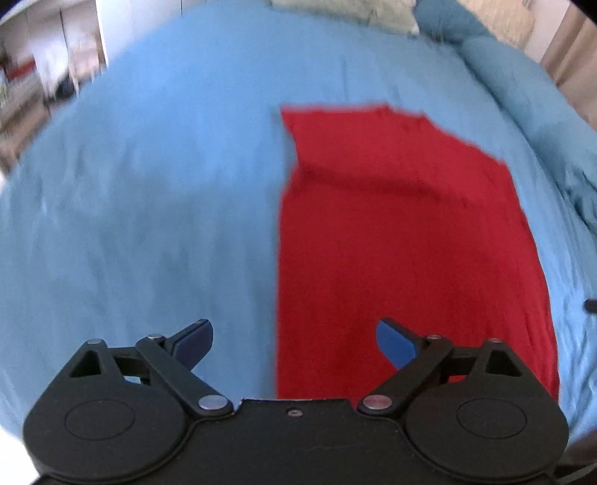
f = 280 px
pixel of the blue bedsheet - (149, 205)
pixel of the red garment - (403, 238)
